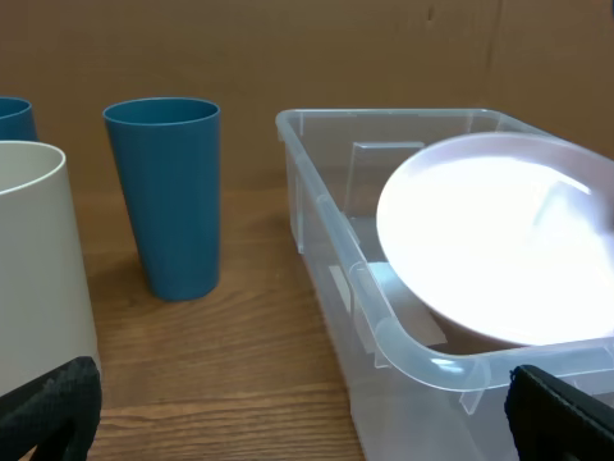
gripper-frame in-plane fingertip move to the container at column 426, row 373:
Right: 0.045 meters / down: 0.041 meters.
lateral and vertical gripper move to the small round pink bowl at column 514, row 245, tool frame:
Right: 0.163 meters / down: 0.080 meters.
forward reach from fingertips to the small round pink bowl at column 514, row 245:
0.216 meters.
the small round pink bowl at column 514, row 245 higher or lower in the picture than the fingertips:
Higher.
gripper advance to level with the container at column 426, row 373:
0.043 meters.
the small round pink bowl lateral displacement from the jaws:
Right: 0.163 meters.
